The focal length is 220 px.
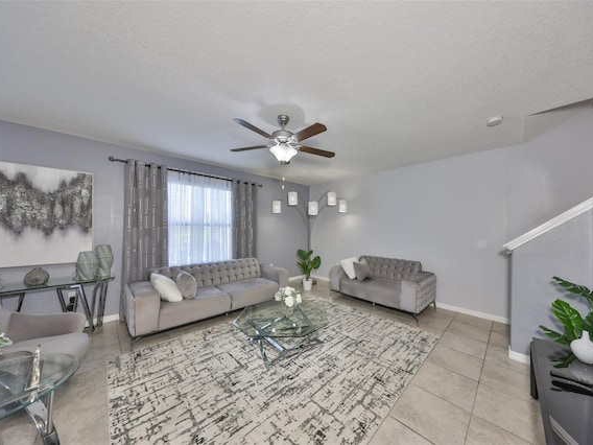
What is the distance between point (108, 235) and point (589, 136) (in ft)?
21.0

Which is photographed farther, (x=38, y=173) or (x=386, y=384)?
(x=38, y=173)

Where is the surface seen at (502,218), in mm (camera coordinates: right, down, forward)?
(3134, -58, 3035)

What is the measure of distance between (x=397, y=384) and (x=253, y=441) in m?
1.27

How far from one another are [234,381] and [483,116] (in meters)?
3.68

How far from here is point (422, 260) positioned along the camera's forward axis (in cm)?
390

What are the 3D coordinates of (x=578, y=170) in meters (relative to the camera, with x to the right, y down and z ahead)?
(3.49, -0.64, 2.40)

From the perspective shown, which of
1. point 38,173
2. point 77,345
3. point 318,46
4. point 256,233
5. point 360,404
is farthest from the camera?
point 256,233

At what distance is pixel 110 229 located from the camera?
3.41 m

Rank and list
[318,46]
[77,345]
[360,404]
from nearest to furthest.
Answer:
[318,46]
[360,404]
[77,345]

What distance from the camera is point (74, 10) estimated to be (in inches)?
52.2

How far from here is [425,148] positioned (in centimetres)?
320

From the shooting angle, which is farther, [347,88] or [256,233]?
[256,233]

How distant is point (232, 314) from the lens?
140 inches

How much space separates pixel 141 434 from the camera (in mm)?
1551

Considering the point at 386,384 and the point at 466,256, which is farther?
the point at 466,256

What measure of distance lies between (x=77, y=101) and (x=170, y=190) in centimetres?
170

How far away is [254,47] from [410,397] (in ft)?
9.61

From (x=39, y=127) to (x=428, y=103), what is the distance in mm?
4582

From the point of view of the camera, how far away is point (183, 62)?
1.67 m

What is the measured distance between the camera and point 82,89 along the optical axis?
6.87 feet

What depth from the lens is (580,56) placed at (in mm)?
1387

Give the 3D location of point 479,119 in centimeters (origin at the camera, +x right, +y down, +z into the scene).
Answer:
(207, -116, 228)
